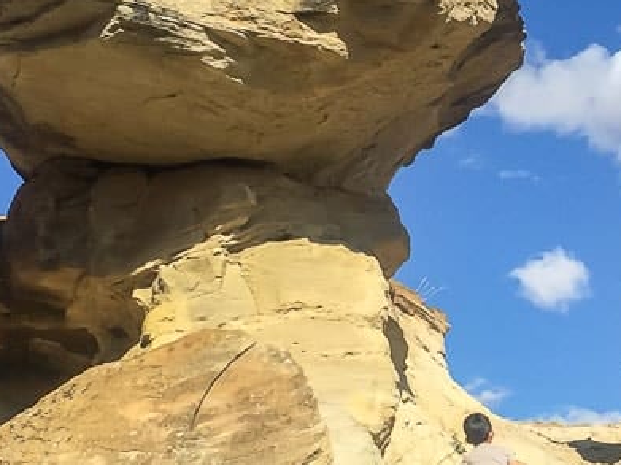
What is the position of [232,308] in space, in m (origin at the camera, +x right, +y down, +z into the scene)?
(-0.62, 0.61, 9.56)

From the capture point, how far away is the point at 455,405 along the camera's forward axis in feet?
40.6

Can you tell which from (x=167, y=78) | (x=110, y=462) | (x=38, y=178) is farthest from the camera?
(x=38, y=178)

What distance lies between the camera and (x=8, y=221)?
10765 millimetres

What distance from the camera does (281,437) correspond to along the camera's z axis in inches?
284

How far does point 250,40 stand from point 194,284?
199 centimetres

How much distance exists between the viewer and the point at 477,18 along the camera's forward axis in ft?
31.2

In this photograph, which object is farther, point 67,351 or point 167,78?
point 67,351

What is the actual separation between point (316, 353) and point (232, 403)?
2.20 m

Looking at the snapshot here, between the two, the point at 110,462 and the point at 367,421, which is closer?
the point at 110,462

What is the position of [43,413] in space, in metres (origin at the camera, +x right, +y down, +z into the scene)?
(-1.70, 1.16, 7.70)

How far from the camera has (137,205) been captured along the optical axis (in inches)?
404

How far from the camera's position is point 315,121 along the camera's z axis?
9.91 metres

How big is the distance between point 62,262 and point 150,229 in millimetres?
853

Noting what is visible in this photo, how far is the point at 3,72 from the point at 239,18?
6.22 feet

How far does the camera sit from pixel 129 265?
9962 millimetres

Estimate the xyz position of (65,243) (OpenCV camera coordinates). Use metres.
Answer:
(-2.09, 0.10, 10.35)

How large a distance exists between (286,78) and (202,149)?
106cm

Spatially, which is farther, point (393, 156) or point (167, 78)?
point (393, 156)

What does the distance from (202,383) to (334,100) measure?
3178 millimetres

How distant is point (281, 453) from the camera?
713cm

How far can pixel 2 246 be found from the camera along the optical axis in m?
10.8

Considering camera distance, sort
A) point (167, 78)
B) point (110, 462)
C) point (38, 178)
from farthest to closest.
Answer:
1. point (38, 178)
2. point (167, 78)
3. point (110, 462)
